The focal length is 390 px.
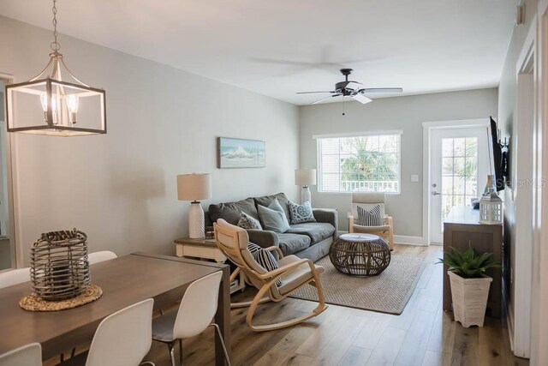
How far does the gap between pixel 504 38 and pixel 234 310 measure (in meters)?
3.61

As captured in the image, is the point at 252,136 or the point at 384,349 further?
the point at 252,136

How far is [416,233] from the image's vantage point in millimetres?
6551

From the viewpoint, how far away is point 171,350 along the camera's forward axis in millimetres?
2088

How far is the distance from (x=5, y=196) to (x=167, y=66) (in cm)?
208

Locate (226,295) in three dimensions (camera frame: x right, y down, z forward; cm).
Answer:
(-30, 71, 246)

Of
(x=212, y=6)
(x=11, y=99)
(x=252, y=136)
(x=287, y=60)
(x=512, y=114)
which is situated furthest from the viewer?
(x=252, y=136)

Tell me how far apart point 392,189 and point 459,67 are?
8.63 ft

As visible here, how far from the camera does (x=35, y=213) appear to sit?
3.11 metres

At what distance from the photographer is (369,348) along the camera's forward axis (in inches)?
115

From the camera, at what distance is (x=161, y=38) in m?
3.44

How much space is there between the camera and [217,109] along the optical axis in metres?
5.17

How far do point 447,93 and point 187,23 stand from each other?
4672mm

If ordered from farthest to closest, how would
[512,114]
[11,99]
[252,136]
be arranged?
[252,136], [512,114], [11,99]

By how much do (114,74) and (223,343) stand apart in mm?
2750

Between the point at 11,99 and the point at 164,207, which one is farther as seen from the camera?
the point at 164,207

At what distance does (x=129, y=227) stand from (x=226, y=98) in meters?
2.30

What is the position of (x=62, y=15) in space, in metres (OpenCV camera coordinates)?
(-1.58, -1.25, 2.88)

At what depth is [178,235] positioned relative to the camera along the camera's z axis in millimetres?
4523

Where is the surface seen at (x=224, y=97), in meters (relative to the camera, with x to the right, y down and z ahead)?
(-0.67, -1.17, 5.29)

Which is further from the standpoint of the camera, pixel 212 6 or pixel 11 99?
pixel 212 6

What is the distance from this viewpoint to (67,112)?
2.02m

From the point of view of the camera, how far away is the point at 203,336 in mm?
3152
